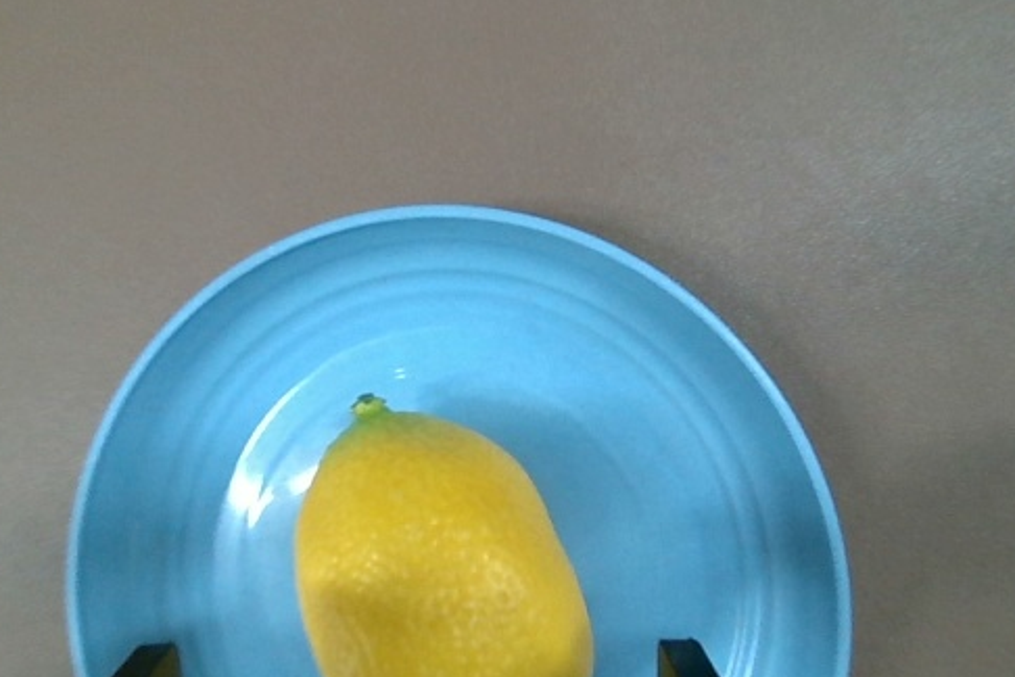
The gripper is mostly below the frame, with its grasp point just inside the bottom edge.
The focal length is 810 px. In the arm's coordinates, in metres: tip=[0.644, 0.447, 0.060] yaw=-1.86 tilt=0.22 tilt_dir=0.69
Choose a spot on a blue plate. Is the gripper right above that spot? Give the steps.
Blue plate: pixel (721, 460)
Going straight down, the gripper lands at: (421, 652)
Gap right in the image ≈ 0.064 m
Gap up in the image ≈ 0.034 m
Image right, in the arm's axes = (cos(yaw), sin(yaw)) = (cos(-1.86), sin(-1.86)) = (-0.285, -0.958)
Image up, in the arm's axes = (-sin(yaw), cos(yaw)) = (0.958, -0.285)
Move = gap right × image right + gap up × image up = 0.064 × (-0.285, -0.958) + 0.034 × (0.958, -0.285) = (0.014, -0.071) m
New position = tip + move = (0.644, 0.447) + (0.014, -0.071) = (0.658, 0.376) m
Distance to move = √(0.014² + (-0.071)²) = 0.072 m
Lined up (within 0.02 m)? 0.072 ≥ 0.02, so no
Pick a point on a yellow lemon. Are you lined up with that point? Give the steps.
Yellow lemon: pixel (439, 598)
Going straight down, the gripper lands at: (421, 652)
Gap right in the image ≈ 0.007 m
Gap up in the image ≈ 0.015 m
Image right, in the arm's axes = (cos(yaw), sin(yaw)) = (cos(-1.86), sin(-1.86)) = (-0.285, -0.958)
Image up, in the arm's axes = (-sin(yaw), cos(yaw)) = (0.958, -0.285)
Move = gap right × image right + gap up × image up = 0.007 × (-0.285, -0.958) + 0.015 × (0.958, -0.285) = (0.012, -0.011) m
New position = tip + move = (0.644, 0.447) + (0.012, -0.011) = (0.656, 0.436) m
Distance to move = √(0.012² + (-0.011)²) = 0.016 m
Lined up (within 0.02 m)? 0.016 < 0.02, so yes
